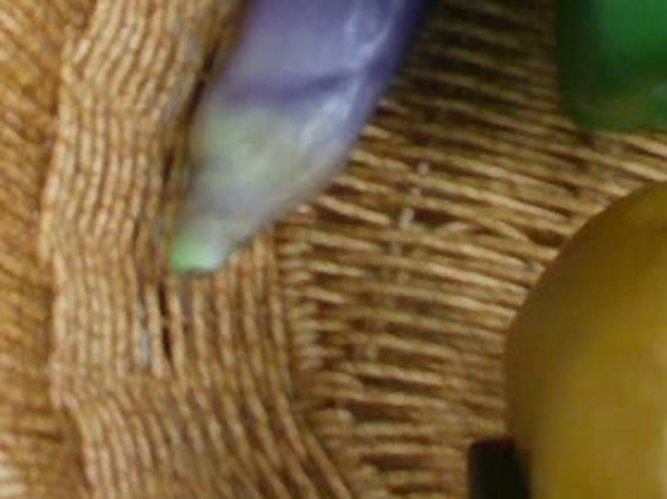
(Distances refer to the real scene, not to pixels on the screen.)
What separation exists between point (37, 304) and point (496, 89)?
102 mm

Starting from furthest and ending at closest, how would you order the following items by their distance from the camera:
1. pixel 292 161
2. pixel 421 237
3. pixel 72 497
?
pixel 421 237, pixel 292 161, pixel 72 497

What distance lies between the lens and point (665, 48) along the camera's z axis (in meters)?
0.226

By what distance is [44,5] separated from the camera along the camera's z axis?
237mm

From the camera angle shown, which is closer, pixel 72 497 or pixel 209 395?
pixel 72 497

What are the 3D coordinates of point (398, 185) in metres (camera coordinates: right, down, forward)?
(0.013, -0.013, 0.286)

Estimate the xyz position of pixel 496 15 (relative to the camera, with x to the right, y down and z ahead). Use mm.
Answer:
(32, -47, 286)

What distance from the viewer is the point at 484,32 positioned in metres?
0.286

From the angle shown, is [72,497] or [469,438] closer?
[72,497]

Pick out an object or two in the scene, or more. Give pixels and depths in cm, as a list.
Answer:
- basket (135, 163): 26.8 cm

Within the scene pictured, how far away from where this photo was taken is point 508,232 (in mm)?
282

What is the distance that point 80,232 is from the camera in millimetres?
252

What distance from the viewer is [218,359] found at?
0.278 metres

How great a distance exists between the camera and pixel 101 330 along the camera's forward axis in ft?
0.839

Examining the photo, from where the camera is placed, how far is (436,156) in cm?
28.5

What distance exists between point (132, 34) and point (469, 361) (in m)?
0.088

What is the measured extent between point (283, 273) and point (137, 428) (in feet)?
0.147

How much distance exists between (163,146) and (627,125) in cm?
8.7
